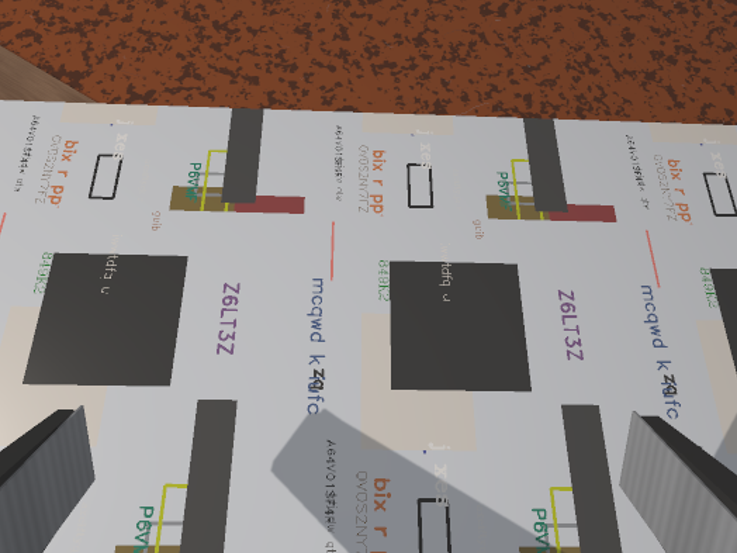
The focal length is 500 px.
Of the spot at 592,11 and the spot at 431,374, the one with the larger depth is the spot at 592,11.
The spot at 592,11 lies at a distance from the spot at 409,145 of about 3.9 inches.
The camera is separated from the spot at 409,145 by 6.7 inches.
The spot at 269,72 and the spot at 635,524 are 7.1 inches apart.
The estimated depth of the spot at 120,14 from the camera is 7.2 inches.
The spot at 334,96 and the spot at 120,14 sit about 3.5 inches from each other.
